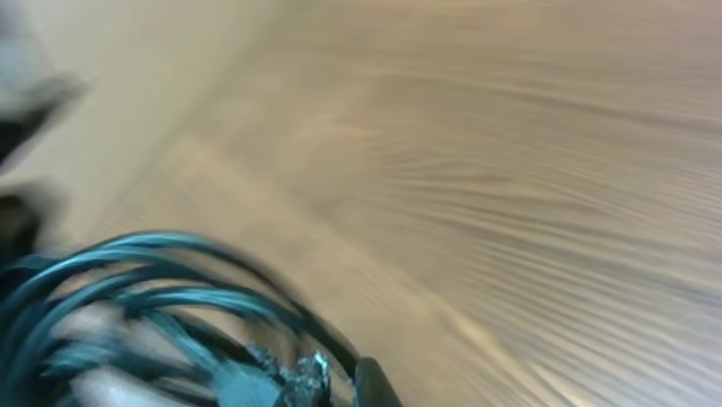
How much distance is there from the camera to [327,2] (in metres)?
0.93

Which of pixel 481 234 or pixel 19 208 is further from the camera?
pixel 481 234

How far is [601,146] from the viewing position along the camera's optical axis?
405mm

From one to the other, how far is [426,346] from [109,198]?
722 mm

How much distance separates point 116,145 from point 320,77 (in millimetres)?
398

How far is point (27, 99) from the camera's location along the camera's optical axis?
0.473 ft

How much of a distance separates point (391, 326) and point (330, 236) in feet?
0.45

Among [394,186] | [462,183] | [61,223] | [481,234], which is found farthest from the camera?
[61,223]

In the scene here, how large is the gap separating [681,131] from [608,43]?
5.35 inches

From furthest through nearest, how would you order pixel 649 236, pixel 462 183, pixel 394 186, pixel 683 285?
pixel 394 186, pixel 462 183, pixel 649 236, pixel 683 285

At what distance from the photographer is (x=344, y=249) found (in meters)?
0.49

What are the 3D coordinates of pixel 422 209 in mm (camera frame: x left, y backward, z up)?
(-57, -471, -6)

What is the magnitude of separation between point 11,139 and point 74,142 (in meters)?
0.79

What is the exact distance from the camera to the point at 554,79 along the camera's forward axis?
1.573ft

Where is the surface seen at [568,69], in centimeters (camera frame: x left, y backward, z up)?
(-19.5, -47.8, 12.5)

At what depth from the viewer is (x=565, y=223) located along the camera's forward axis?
38.1cm

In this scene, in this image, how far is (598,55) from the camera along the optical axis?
0.47 metres

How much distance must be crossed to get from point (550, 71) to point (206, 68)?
653 millimetres

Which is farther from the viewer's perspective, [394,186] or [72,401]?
[394,186]

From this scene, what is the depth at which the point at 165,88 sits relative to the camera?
2.939ft

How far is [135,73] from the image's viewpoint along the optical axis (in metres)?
0.86

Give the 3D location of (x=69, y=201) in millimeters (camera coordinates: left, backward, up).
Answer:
(500, -859, 3)

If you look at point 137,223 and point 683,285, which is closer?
point 683,285
